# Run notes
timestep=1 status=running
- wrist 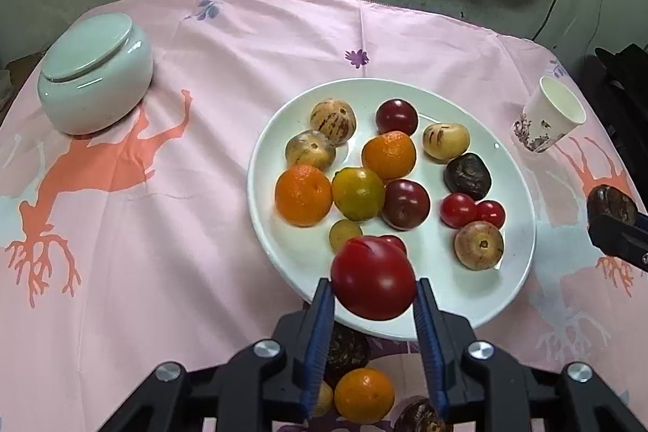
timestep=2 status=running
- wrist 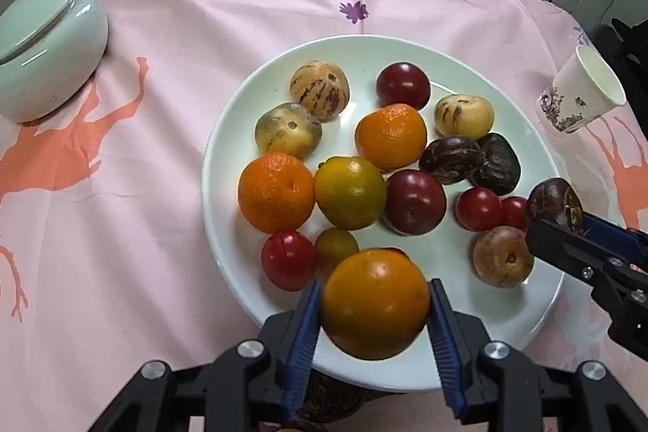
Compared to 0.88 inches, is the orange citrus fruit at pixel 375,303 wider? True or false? true
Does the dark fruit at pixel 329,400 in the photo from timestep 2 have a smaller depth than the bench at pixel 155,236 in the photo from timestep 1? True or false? true
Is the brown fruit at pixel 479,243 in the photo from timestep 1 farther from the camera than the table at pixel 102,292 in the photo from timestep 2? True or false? true
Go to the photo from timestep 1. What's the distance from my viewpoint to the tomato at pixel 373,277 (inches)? 4.5 inches
